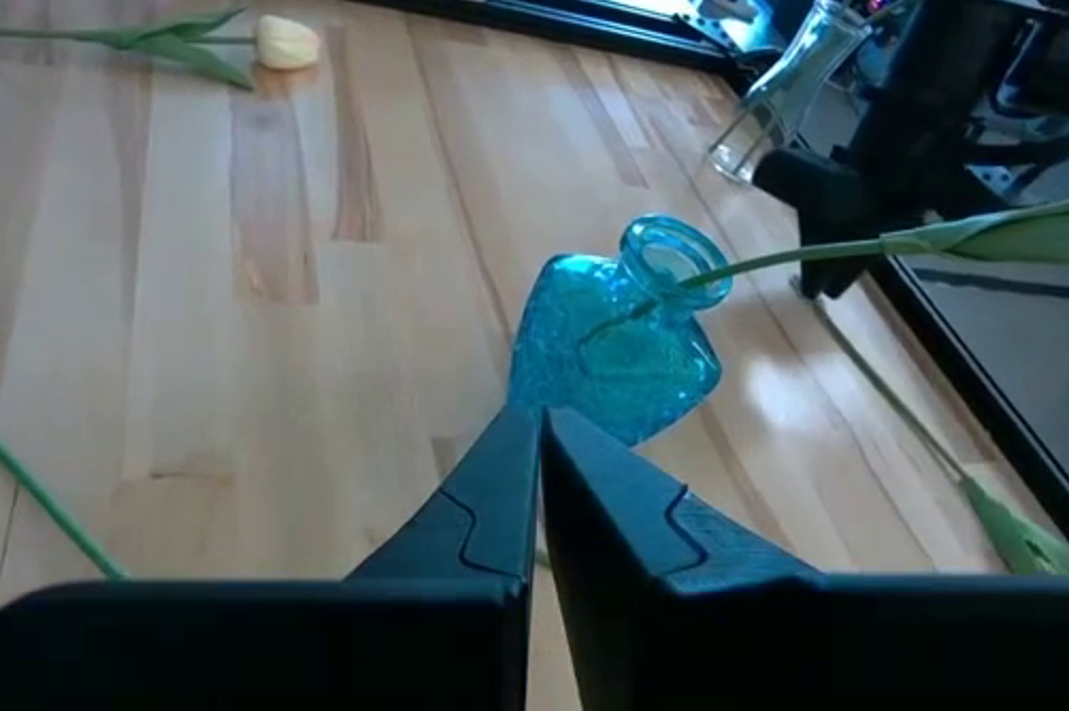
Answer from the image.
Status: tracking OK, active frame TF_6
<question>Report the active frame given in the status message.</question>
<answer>TF_6</answer>
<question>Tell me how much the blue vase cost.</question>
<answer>I can't tell the vase's price from a photo.</answer>
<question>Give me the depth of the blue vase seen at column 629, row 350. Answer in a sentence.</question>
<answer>The range from the camera to the blue vase seen at column 629, row 350 is 282 mm.</answer>
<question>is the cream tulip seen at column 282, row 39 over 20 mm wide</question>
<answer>yes</answer>
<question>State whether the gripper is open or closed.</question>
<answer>Closed, or nearly so</answer>
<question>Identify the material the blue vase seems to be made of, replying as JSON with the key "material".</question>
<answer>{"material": "glass"}</answer>
